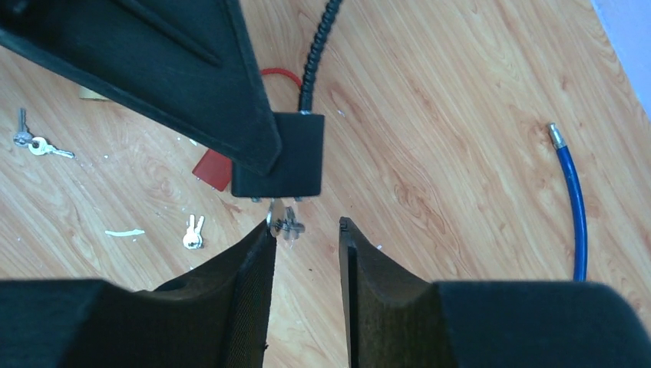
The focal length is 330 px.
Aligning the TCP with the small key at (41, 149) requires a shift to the left.
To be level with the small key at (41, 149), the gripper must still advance 5.1 inches.
